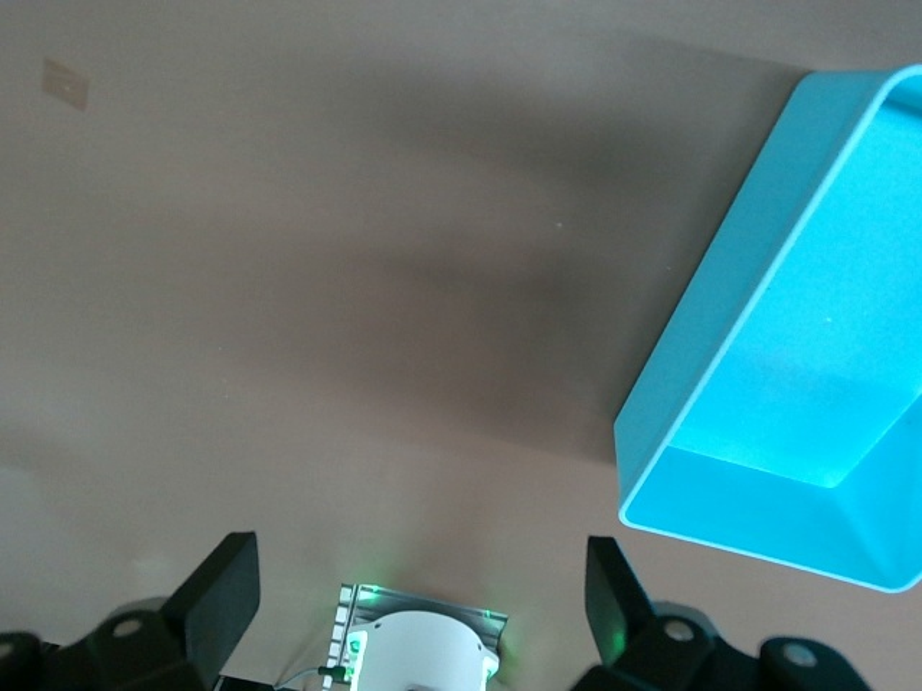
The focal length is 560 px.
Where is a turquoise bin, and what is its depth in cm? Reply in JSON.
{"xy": [770, 421], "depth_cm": 47.4}
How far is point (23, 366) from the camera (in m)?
0.51
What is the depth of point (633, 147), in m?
0.37
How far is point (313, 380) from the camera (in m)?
0.49
